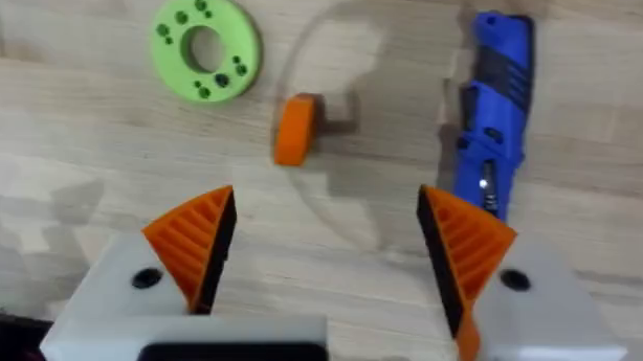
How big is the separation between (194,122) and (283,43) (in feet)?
0.357

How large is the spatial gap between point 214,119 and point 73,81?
0.132m

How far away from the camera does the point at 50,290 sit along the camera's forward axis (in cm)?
42.4

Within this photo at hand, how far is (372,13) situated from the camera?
0.311 m

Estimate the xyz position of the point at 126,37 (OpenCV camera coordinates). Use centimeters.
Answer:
(-17.0, -12.5, 33.0)

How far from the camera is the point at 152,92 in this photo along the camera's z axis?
34.4 cm

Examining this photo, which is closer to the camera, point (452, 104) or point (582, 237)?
point (452, 104)

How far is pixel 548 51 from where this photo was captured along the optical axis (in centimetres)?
31.1

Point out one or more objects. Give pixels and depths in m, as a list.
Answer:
- screwdriver (494,109): 0.292 m

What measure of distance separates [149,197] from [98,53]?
0.138 m

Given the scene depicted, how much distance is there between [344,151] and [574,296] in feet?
0.824

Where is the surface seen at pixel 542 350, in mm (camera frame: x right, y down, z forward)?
(55, 43, 97)

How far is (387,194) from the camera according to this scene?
14.12 inches

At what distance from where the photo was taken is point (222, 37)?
1.003 feet

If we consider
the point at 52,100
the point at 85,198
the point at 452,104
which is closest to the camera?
the point at 452,104

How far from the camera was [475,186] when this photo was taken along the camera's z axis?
0.309 m

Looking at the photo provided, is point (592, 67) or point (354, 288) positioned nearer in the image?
point (592, 67)

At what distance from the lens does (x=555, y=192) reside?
34.7cm
